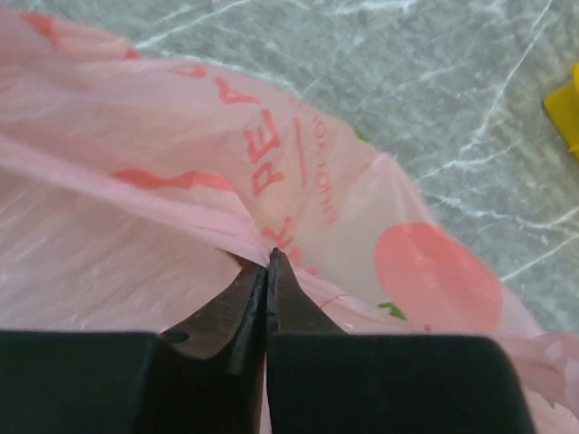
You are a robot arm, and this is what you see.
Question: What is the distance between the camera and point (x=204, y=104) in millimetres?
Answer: 304 mm

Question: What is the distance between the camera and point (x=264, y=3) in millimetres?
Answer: 333 mm

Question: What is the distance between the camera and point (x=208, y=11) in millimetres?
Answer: 324 mm

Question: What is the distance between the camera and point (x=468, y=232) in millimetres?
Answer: 348 mm

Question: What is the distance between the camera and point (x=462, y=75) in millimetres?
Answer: 359 mm

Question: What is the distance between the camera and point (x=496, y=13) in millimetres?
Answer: 371 mm

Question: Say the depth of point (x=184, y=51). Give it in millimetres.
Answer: 318 mm

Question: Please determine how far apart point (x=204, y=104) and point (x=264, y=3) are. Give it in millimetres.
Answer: 104 mm

